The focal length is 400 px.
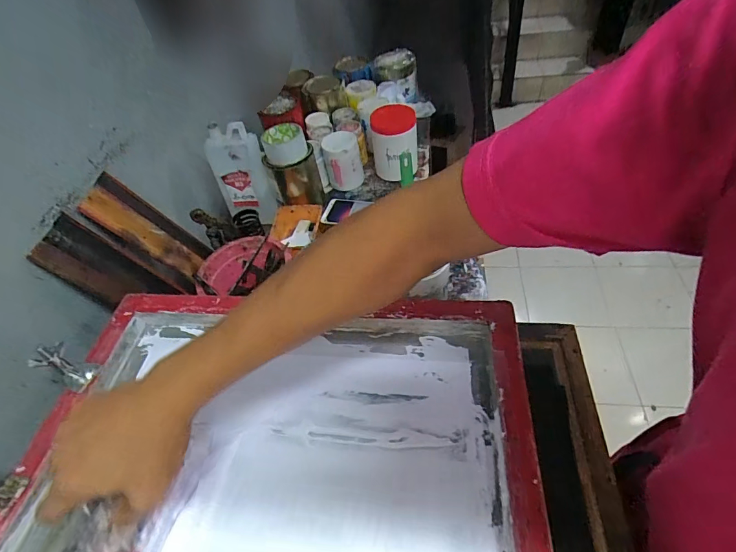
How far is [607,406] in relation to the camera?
1.33m

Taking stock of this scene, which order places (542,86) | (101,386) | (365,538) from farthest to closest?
(542,86), (101,386), (365,538)

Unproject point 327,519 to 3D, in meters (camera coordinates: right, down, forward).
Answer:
(-0.038, 0.226, 0.371)

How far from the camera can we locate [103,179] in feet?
2.10

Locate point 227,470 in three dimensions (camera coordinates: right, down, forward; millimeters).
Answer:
(-142, 197, 404)

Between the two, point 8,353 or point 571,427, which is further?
point 8,353

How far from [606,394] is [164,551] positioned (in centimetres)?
140.1

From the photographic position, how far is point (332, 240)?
30.3cm

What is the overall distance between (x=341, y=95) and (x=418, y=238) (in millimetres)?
865

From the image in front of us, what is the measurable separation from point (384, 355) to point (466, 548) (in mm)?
204

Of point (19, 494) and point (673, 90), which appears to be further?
point (19, 494)

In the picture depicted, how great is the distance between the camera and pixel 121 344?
1.646ft

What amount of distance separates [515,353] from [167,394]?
333 millimetres

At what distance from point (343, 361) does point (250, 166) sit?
51.3cm

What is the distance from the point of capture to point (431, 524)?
0.36 m

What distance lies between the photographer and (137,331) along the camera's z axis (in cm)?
52.8

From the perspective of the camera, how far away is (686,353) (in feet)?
4.33

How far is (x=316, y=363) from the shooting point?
474 millimetres

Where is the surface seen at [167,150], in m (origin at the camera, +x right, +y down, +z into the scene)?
(-0.439, -0.275, 0.875)

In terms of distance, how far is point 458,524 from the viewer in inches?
14.15

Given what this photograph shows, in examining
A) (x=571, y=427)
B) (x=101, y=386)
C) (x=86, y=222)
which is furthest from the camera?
(x=86, y=222)

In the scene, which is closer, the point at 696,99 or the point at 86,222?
the point at 696,99

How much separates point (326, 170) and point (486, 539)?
77.1 centimetres
